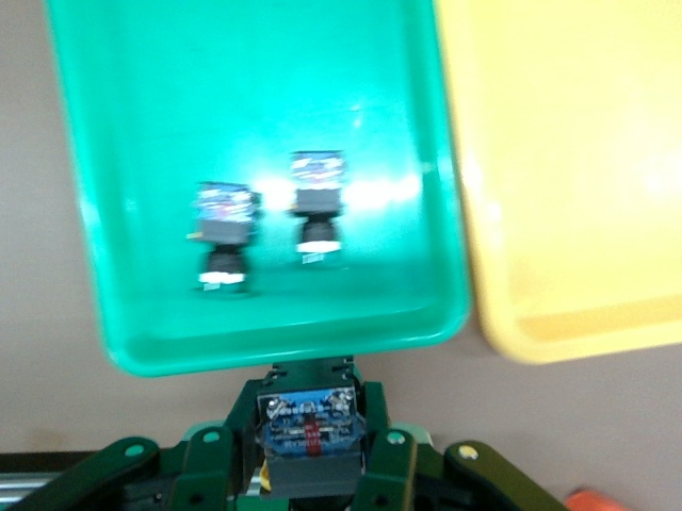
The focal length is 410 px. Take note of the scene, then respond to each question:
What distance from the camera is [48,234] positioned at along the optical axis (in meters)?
0.304

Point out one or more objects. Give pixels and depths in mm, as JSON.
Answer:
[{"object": "button", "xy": [308, 416], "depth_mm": 137}, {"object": "green tray", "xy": [161, 213], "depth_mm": 300}, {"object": "yellow tray", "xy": [577, 159], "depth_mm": 289}]

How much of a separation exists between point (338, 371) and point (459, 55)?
214 millimetres

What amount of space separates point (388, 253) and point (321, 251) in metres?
0.055

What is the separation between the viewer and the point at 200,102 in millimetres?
293

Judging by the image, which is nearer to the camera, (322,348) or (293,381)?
(293,381)

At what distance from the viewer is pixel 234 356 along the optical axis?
0.931 ft

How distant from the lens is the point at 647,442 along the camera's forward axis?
1.001 feet

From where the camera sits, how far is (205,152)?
296 millimetres

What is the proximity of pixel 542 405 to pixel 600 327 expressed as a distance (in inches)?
2.86

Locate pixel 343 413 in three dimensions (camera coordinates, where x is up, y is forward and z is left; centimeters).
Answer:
(-5.2, 13.7, 0.0)

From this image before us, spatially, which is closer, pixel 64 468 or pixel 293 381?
pixel 293 381

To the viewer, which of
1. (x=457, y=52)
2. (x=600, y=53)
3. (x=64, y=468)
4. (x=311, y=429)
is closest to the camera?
(x=311, y=429)

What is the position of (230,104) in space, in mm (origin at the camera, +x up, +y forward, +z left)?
(109, 292, 80)

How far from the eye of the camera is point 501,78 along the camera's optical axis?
286 millimetres

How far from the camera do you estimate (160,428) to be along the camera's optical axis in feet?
1.028

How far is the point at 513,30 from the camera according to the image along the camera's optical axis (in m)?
0.283

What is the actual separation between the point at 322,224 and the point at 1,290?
25.1 cm
